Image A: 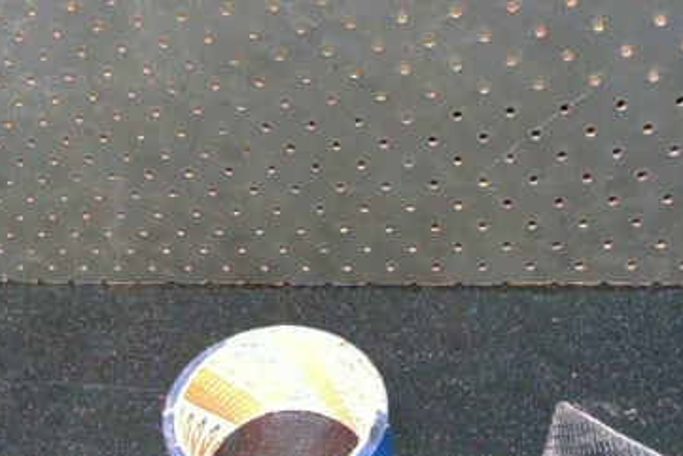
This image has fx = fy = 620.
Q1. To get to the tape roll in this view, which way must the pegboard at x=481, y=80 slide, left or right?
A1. left

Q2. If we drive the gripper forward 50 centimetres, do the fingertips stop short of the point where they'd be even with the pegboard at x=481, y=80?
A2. nope

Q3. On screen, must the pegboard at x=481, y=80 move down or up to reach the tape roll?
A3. down

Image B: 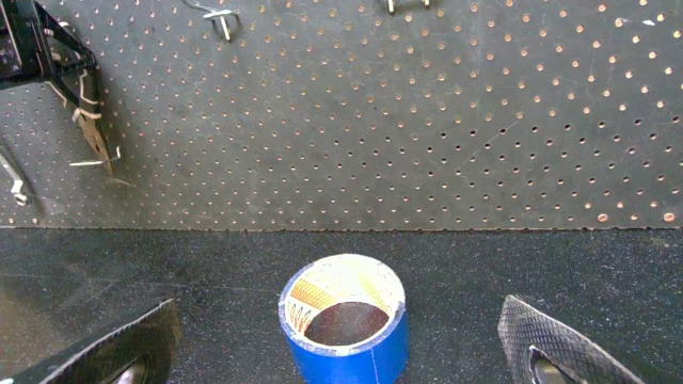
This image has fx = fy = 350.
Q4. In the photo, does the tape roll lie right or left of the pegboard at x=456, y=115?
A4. left

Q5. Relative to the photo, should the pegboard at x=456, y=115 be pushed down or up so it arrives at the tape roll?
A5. down

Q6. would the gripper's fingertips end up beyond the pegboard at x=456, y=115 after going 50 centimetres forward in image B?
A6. yep

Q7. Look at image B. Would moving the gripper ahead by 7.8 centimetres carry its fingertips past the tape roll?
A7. nope

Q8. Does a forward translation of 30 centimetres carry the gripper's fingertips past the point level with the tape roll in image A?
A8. yep

